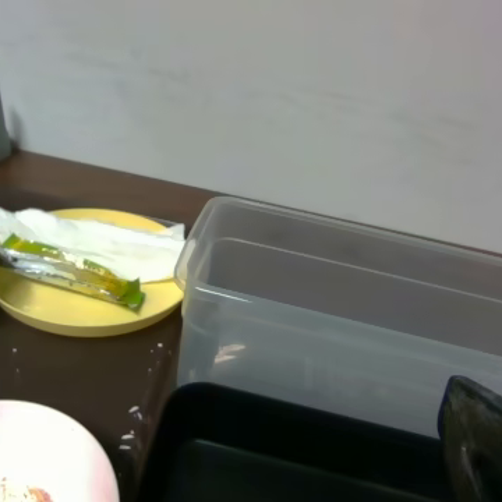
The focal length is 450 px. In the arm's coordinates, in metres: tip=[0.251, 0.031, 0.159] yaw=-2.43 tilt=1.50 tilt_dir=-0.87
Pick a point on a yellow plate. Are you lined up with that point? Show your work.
Yellow plate: at (57, 311)
Spot straight below the gripper: below the picture
Error right in the picture: about -0.105 m
Error up in the picture: about 0.225 m
Picture right, in the arm's axes = (cos(yaw), sin(yaw)) = (cos(-2.43), sin(-2.43)) = (-0.757, -0.653)
Picture up, in the arm's axes = (-sin(yaw), cos(yaw)) = (0.653, -0.757)
Move = error right * picture right + error up * picture up = -0.105 * (-0.757, -0.653) + 0.225 * (0.653, -0.757) = (0.226, -0.102) m
Target = tip + move = (0.251, 0.031) + (0.226, -0.102) = (0.477, -0.071) m
Distance to move = sqrt(0.226^2 + (-0.102)^2) = 0.248 m
Lined up (within 0.02 m)? 0.248 >= 0.02, so no
